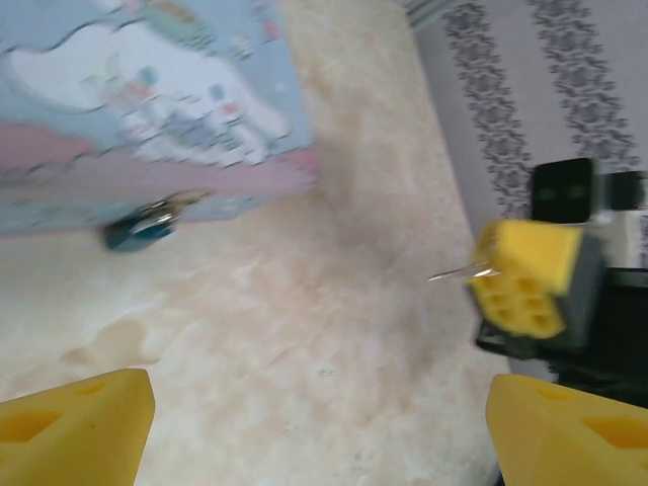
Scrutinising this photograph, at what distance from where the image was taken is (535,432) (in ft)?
0.25

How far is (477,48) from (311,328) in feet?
2.10

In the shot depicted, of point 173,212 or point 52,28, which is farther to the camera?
point 173,212

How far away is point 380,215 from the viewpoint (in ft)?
1.42

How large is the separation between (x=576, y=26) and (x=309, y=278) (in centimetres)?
62.0

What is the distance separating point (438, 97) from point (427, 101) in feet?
0.35

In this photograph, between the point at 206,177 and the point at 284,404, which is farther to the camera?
the point at 284,404

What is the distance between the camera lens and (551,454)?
71mm

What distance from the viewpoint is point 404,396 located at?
380 mm

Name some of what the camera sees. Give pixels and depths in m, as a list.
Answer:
- cartoon tin (152, 101): 0.157 m

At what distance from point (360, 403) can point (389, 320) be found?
0.308 feet

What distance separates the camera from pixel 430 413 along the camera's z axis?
40.9 cm

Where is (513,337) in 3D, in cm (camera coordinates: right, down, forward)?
(10.8, 5.0, 21.7)

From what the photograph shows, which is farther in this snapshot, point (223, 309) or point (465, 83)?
point (465, 83)

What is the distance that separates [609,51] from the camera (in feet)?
1.93

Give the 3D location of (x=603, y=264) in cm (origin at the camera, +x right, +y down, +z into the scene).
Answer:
(14.8, 0.9, 20.3)

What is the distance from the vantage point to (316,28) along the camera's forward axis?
431 millimetres

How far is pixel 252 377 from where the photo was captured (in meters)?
0.25
